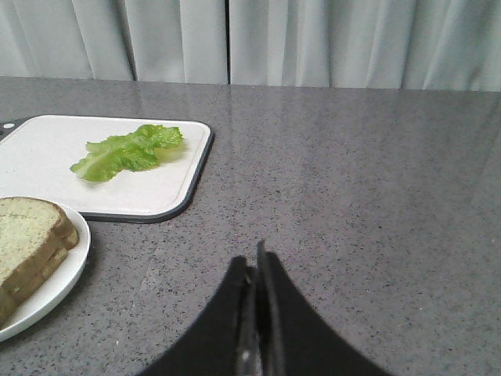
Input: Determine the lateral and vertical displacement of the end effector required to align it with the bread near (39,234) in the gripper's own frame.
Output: left: 0.198 m, then down: 0.104 m
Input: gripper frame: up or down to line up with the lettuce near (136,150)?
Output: down
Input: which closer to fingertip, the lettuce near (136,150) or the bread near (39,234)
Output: bread
